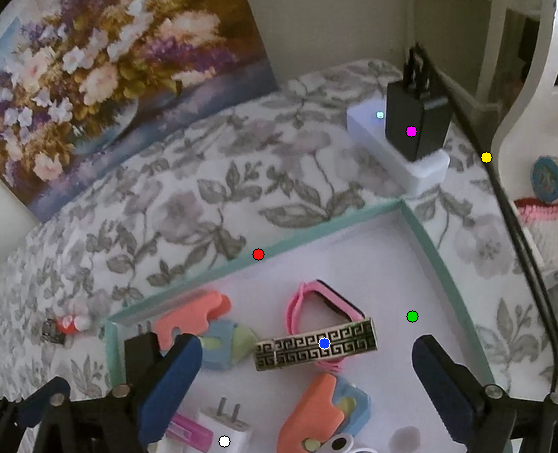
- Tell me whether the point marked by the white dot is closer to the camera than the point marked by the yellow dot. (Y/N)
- N
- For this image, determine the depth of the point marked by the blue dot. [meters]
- 0.141 metres
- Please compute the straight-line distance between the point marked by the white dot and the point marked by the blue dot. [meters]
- 0.099 metres
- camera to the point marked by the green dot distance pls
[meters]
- 0.161 metres
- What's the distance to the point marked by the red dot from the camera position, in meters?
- 0.194 metres
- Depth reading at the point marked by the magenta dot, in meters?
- 0.173 metres
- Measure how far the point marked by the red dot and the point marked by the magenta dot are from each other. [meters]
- 0.151 metres
